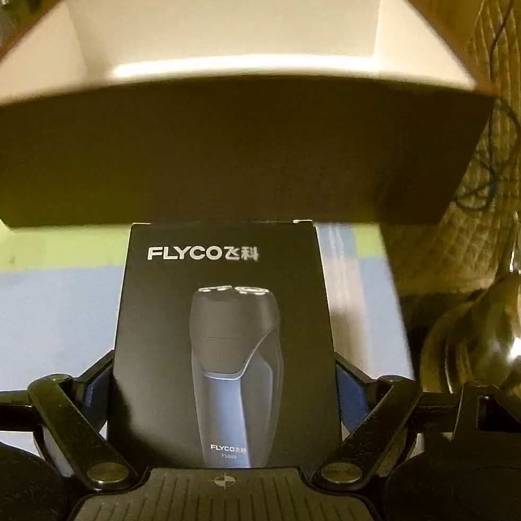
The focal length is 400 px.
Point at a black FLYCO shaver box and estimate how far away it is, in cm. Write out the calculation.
Pixel: (223, 366)
Edges: (115, 347), (332, 347)
Apparent span = 332 − 115 = 217 px
Actual span ≈ 6.5 cm
Distance = focal length × actual span / apparent span = 400 × 6.5 / 217 = 12.0 cm
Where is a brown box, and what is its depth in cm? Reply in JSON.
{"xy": [212, 93], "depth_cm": 17.9}
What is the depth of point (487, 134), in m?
0.578
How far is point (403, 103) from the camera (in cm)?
17.3
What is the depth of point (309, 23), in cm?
34.4
